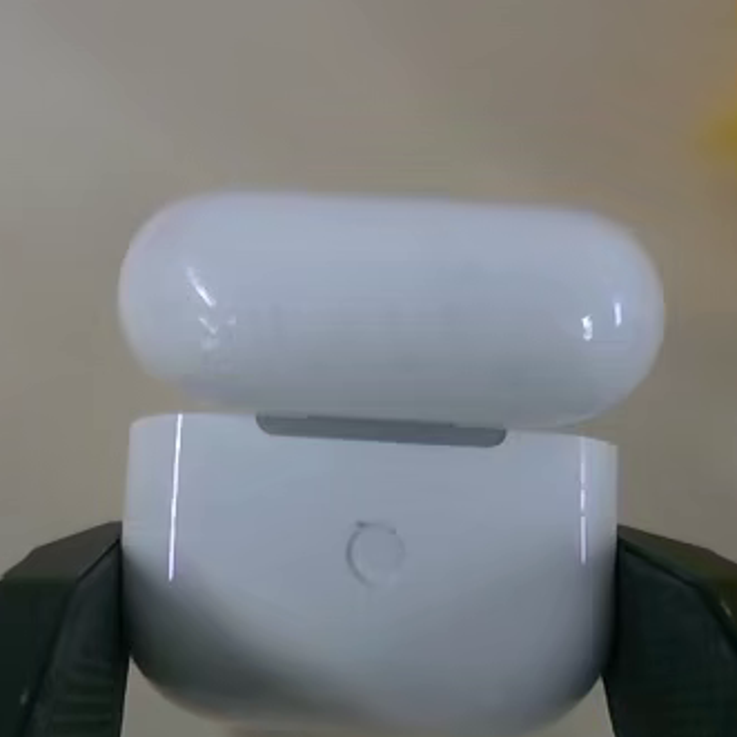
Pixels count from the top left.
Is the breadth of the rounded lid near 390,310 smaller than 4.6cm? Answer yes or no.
Yes

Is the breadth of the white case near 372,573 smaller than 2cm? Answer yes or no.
No

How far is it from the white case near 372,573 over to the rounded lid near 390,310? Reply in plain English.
Straight-line distance, the white case near 372,573 to the rounded lid near 390,310: 2.5cm.

